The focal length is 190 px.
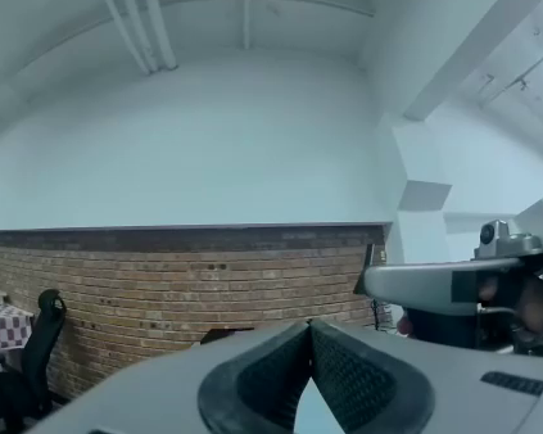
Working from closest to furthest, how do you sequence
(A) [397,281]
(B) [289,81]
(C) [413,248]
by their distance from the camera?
(A) [397,281]
(C) [413,248]
(B) [289,81]

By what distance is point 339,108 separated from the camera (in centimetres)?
128.9

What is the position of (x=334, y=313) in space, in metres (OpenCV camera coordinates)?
(0.365, 0.589, 1.047)

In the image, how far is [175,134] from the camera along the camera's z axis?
1207mm

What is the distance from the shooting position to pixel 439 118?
128.8cm

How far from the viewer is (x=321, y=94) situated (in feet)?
4.343

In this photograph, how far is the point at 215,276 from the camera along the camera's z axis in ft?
3.644

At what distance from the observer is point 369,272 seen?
0.167 m

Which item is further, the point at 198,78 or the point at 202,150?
the point at 198,78

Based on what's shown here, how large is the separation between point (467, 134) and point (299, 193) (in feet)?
6.283

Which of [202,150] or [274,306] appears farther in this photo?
[202,150]

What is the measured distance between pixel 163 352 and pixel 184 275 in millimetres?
501

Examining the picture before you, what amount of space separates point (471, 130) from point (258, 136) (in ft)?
7.155

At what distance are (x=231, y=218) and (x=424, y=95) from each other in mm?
1400

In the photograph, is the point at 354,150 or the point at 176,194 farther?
the point at 354,150

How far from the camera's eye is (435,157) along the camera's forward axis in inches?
37.40

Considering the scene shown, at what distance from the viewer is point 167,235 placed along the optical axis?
1.171 metres

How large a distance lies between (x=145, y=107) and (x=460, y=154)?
2.609 metres

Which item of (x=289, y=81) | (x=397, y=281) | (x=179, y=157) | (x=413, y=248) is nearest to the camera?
(x=397, y=281)

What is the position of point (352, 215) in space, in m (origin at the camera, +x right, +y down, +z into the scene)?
(0.469, -0.014, 1.065)

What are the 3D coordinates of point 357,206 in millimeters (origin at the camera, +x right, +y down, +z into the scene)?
(509, -69, 1080)

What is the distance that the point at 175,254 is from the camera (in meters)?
1.141

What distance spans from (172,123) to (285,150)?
2.631ft
